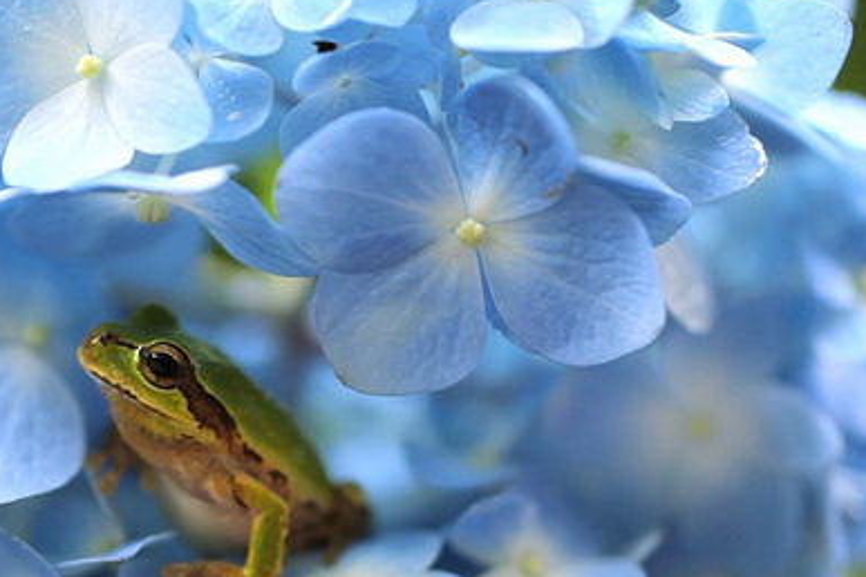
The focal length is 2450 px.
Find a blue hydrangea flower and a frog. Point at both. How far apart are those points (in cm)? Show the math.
Blue hydrangea flower: pixel (462, 242), depth ≈ 18.6 cm
Frog: pixel (215, 457), depth ≈ 20.1 cm
Offset in the image plane ≈ 2.6 cm
Depth offset = 20.1 - 18.6 = 1.5 cm
Total distance = sqrt(offset in the image plane^2 + depth offset^2) = sqrt(2.6^2 + 1.5^2) = 3.0 cm
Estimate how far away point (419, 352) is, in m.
0.187
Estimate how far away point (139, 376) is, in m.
0.194
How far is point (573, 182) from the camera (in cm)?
18.3
